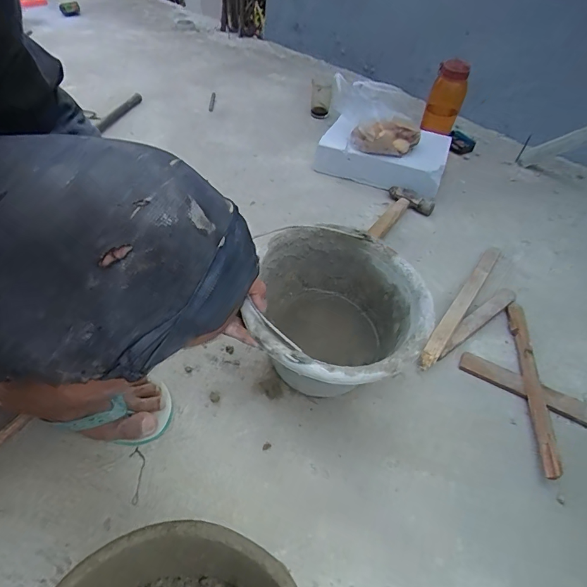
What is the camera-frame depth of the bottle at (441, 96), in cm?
99.0
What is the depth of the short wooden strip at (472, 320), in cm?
71.5
